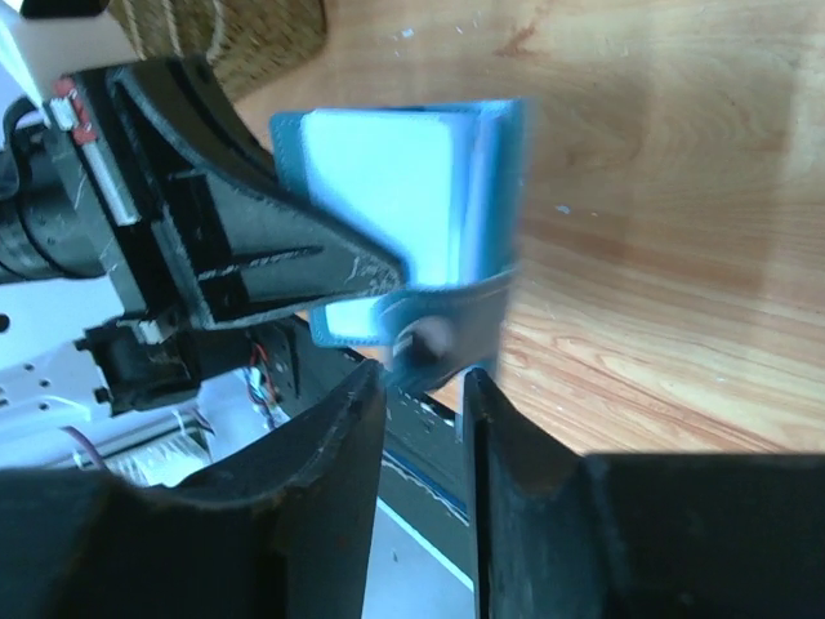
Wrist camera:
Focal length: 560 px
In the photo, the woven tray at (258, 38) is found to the left of the gripper.
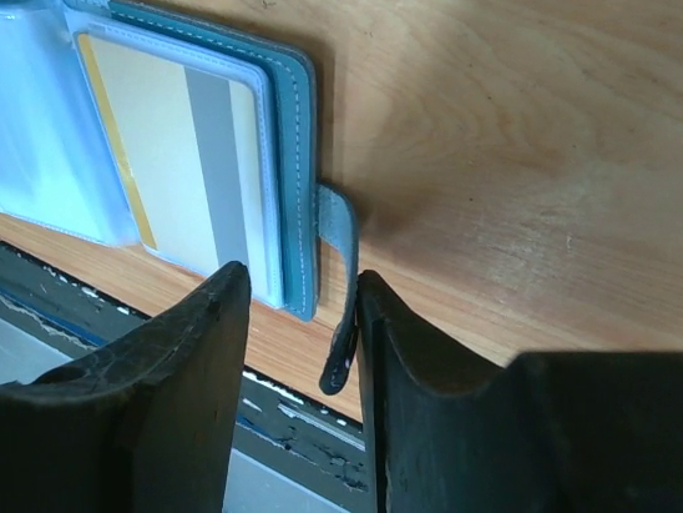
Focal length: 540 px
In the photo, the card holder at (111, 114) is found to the left of the gripper.
